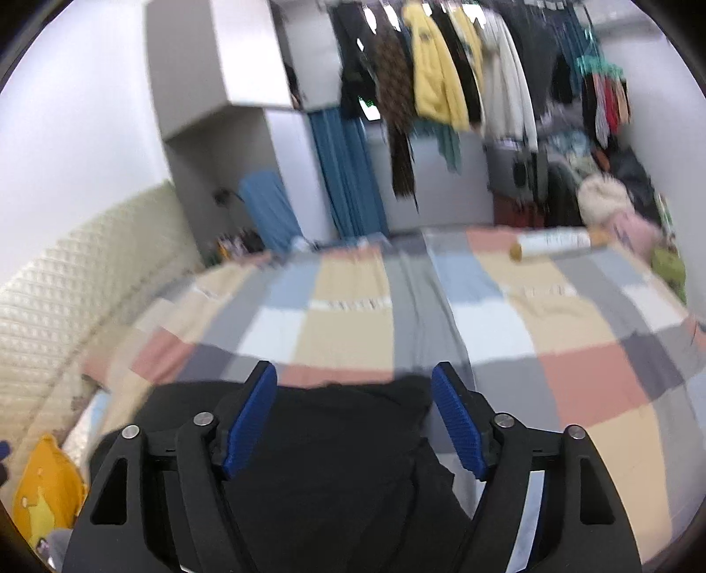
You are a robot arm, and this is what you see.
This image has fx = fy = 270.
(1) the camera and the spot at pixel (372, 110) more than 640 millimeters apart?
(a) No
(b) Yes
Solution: b
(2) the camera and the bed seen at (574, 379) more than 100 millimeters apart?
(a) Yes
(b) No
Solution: a
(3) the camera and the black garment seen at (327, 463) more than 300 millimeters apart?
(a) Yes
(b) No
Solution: b
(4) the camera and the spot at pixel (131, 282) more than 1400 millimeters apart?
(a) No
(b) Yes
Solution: a
